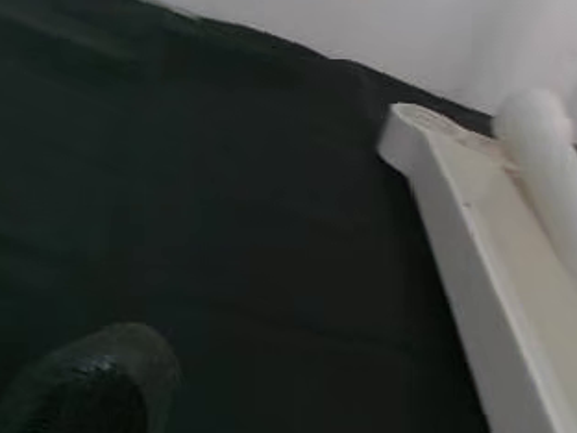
(1) how far away is the surface at (306, 326) from the camera in this shot
(in mm)
Solution: about 334 millimetres
(2) Tell me the distance between the camera and the surface at (315, 428). (in mm)
Solution: about 282 millimetres
(3) Of the surface at (524, 97) and the surface at (93, 302), which lies nearer to the camera?
Solution: the surface at (93, 302)
(4) How far would I have to move to get from the surface at (359, 263) to the surface at (21, 71) in a straight line? (in mm)
Solution: about 229 millimetres
(5) distance camera the surface at (21, 71)
(in mm)
Solution: about 458 millimetres
(6) From the camera, how far is the surface at (359, 263)? (in mm)
Solution: about 397 millimetres
(7) Distance of the surface at (576, 93) from the lens? (in mm)
Solution: about 769 millimetres
